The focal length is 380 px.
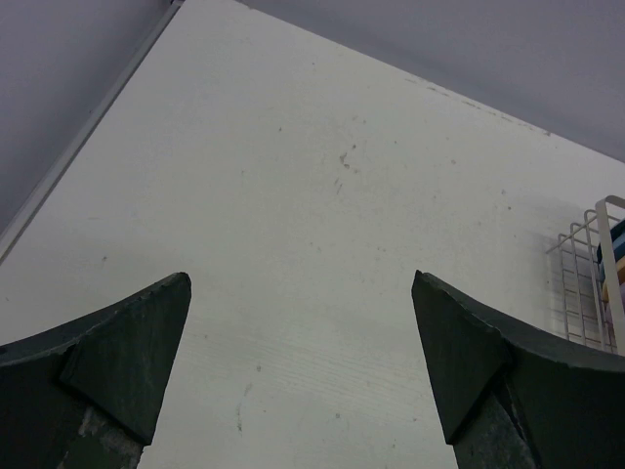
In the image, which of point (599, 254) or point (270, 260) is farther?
point (599, 254)

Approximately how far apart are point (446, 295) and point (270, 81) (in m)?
0.515

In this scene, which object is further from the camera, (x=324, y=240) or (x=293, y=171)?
(x=293, y=171)

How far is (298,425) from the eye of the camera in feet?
1.208

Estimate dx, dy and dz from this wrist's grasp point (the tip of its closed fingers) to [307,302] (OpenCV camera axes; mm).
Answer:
(-5, 48, 276)

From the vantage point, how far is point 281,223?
1.504ft

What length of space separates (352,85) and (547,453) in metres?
0.597

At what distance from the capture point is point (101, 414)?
9.0cm

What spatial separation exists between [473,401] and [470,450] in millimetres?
14

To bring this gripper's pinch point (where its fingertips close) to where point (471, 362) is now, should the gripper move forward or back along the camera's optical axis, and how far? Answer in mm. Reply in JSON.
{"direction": "back", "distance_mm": 55}

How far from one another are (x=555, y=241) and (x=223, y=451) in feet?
1.746

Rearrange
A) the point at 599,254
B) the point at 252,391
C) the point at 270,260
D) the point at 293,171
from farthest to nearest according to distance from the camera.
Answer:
1. the point at 599,254
2. the point at 293,171
3. the point at 270,260
4. the point at 252,391

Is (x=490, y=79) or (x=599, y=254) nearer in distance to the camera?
(x=599, y=254)

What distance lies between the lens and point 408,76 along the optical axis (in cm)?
64.2

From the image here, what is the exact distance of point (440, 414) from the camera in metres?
0.118

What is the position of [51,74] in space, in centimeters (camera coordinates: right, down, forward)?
(-29.1, -17.7, 40.9)

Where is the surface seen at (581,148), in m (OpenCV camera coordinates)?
(0.480, -0.164, 0.688)

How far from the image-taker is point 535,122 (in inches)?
27.47

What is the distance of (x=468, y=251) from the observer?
516mm

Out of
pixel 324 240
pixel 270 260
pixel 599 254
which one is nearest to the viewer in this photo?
pixel 270 260

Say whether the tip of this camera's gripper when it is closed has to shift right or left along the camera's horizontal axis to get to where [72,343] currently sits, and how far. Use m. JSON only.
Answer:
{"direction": "left", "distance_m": 0.046}

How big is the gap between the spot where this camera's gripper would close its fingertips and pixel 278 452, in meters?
0.273

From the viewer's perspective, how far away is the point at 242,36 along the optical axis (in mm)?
578

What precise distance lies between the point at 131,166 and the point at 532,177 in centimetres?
59.5

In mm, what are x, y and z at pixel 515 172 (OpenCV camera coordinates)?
(318, -105, 611)

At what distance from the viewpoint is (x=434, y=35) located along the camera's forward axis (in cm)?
61.6

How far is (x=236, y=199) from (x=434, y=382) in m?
0.370
